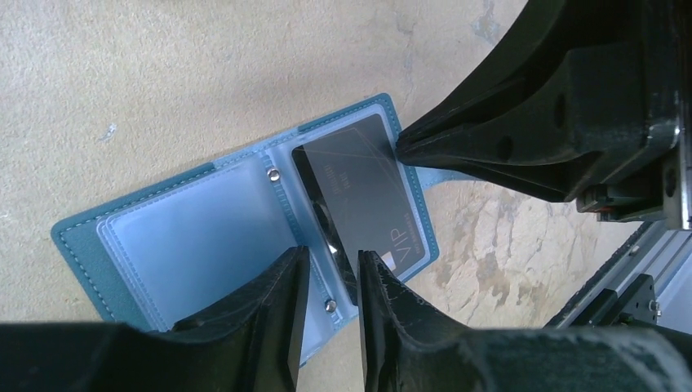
(1) Note to self: check how much farther point (366, 123) is from the camera than point (43, 153). Use a full sentence.
Solution: The depth of point (366, 123) exceeds that of point (43, 153) by 6.2 cm.
(2) Compute the depth of the card holder at (164, 237) in camera coordinates. Tell me briefly.
Solution: The card holder at (164, 237) sits 12.9 cm from the camera.
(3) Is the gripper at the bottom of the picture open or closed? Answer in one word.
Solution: Open
(4) Point (569, 226) from the card holder at (164, 237), distance? Use a full sentence.
Solution: The segment joining point (569, 226) and the card holder at (164, 237) has a length of 32.7 cm.
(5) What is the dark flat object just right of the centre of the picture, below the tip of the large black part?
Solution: It is a dark grey card with VIP printed on it.
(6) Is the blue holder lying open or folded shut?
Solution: The blue holder is lying open.
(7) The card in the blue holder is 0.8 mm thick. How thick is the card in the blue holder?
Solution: 0.8 mm
(8) Is point (543, 144) less than 12 cm from the camera? Yes or no?
Solution: Yes.
